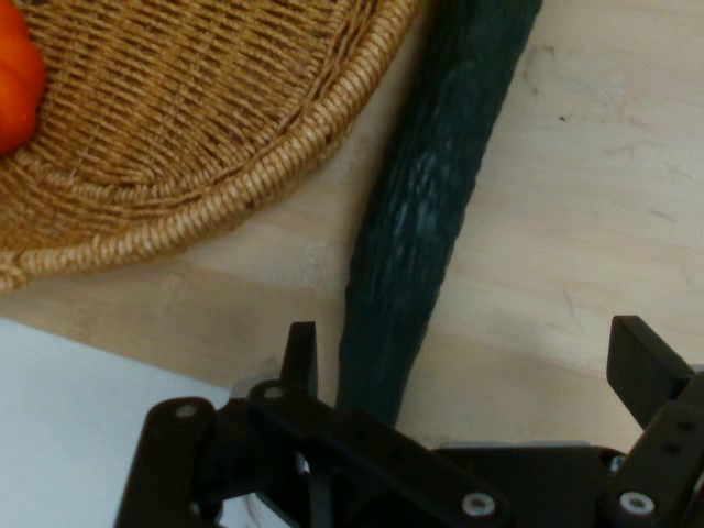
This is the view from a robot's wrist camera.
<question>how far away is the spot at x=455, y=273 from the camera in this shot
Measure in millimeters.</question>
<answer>261</answer>
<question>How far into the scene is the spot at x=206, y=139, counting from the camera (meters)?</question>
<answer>0.285</answer>
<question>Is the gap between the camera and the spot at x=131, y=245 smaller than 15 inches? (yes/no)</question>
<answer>yes</answer>
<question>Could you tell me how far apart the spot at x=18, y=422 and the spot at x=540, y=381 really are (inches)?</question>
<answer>8.2</answer>
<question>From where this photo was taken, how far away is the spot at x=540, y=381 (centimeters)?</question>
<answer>24.7</answer>
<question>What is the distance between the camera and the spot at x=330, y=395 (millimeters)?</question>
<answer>257</answer>
